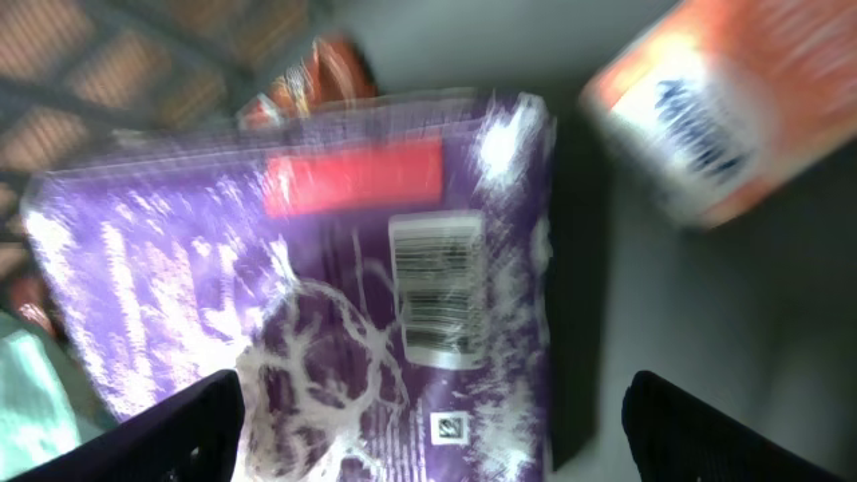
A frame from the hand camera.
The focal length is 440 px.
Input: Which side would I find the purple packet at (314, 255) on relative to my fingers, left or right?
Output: It's left for the purple packet at (314, 255).
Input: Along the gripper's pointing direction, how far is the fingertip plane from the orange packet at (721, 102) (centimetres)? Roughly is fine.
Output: 5 centimetres or so.
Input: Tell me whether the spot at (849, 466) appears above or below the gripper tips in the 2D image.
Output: The spot at (849, 466) appears below the gripper tips in the 2D image.
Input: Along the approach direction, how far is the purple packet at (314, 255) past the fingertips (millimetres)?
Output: Approx. 9 millimetres.
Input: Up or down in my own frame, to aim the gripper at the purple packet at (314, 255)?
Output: It's up in the gripper's frame.
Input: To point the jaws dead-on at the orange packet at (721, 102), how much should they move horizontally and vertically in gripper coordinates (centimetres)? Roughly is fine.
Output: It's 8 centimetres right and 5 centimetres up in the gripper's frame.
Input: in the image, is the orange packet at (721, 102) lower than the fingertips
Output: No.
